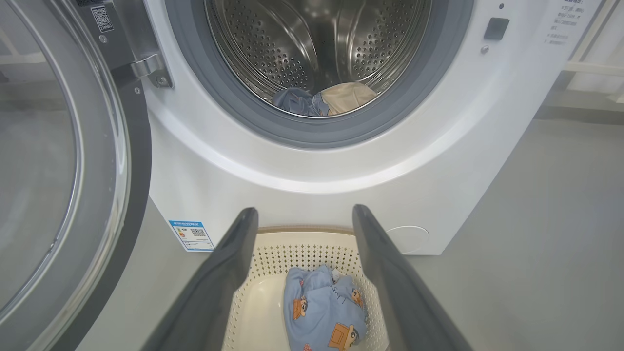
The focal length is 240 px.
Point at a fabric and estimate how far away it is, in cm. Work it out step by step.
Pixel: (323, 303)
Endpoints: (284, 311), (364, 306)
Size in the image = √((364 − 284)² + (311 − 306)²) = 80 px
True size ≈ 14.0 cm
Distance from the camera = focal length × true size / size in the image = 240 × 14.0 / 80 = 42.0 cm
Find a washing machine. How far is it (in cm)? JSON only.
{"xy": [122, 84], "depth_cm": 24.3}
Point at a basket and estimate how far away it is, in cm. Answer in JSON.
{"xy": [304, 249], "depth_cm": 47.7}
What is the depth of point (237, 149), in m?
0.372
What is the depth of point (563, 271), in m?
0.508
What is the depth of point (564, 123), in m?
1.019
